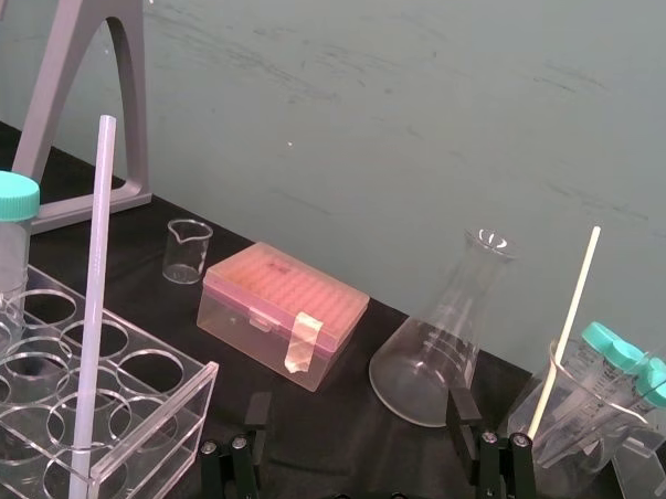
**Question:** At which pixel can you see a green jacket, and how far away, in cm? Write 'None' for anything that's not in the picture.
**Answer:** None

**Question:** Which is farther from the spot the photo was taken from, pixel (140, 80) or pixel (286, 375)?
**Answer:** pixel (140, 80)

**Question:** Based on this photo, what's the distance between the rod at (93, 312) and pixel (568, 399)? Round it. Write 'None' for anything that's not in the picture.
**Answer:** about 29cm

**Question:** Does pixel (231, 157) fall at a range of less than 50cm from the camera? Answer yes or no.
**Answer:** no

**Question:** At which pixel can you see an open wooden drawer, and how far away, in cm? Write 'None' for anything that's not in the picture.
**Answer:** None

